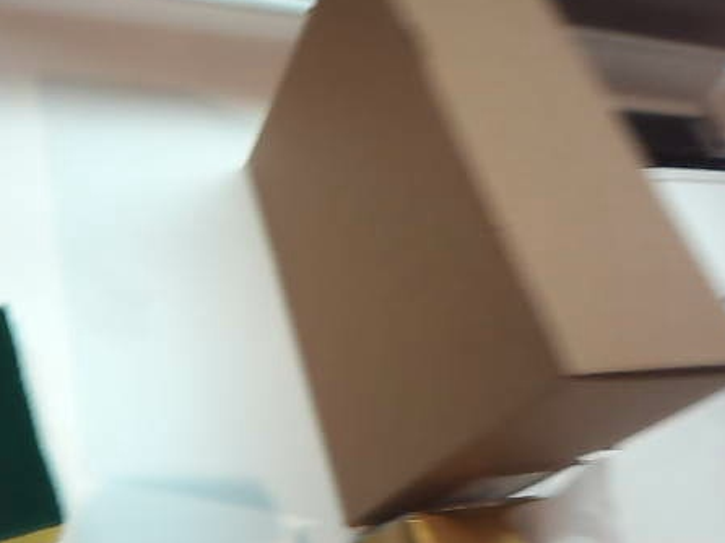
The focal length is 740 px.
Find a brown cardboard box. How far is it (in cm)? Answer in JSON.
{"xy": [503, 308], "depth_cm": 25.2}
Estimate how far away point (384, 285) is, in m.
0.322
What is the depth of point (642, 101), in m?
0.705
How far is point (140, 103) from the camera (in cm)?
47.0
